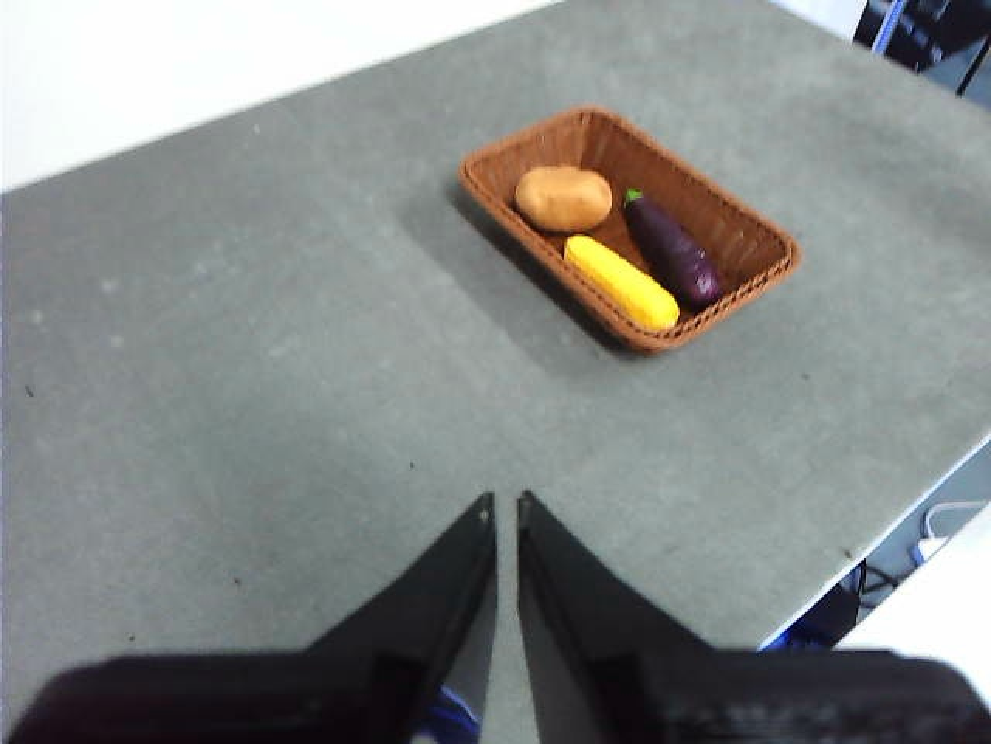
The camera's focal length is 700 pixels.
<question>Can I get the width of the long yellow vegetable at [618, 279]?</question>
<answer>3.5 cm.</answer>
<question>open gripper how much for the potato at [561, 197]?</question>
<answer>6.7 cm.</answer>
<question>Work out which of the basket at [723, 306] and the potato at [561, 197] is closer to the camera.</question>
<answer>The basket.</answer>
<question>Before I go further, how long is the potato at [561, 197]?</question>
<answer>9.8 cm.</answer>
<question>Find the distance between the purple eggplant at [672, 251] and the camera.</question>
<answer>64.7 cm.</answer>
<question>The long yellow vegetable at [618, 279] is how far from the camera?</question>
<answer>59.6 cm.</answer>
